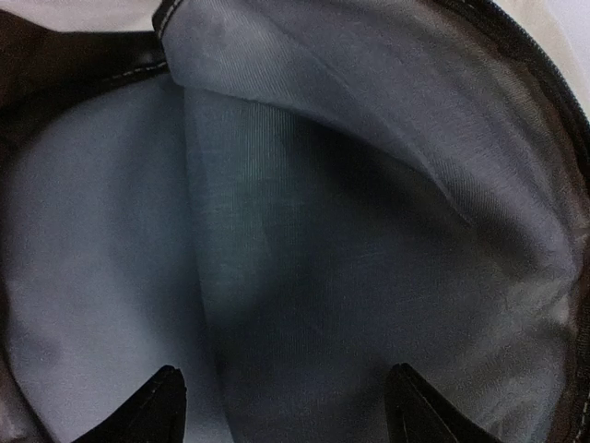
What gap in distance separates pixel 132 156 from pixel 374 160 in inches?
3.52

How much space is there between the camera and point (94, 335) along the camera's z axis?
0.103 m

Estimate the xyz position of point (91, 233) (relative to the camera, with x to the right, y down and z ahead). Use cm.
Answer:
(-7.5, 0.4, 10.5)

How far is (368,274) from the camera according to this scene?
4.04 inches

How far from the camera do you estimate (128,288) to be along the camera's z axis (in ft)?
0.351

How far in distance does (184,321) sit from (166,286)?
0.58 inches

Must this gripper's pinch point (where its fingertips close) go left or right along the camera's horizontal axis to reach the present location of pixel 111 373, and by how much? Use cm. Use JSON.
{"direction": "left", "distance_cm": 7.2}

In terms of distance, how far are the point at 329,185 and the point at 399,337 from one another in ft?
0.188

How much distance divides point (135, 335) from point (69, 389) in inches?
1.70

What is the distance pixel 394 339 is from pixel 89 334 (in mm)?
113

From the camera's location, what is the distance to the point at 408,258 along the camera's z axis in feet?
0.339

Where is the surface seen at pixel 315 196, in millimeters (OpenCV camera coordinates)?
(9, -9, 105)

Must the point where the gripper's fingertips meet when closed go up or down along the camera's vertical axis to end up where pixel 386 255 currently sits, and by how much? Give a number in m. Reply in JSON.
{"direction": "up", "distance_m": 0.040}

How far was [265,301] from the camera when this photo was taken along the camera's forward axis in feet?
0.344

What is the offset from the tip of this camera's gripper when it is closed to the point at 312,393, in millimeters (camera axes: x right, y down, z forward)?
(6, 8, 5)

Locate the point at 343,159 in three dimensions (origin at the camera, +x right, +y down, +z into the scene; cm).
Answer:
(1.8, -2.1, 10.4)

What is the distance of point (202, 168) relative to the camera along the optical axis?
0.106 m

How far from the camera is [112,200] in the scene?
10.8cm

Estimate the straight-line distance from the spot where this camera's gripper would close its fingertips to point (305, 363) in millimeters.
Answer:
9

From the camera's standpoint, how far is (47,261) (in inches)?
3.96

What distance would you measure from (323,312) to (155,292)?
0.061 m

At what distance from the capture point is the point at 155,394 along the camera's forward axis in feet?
0.238
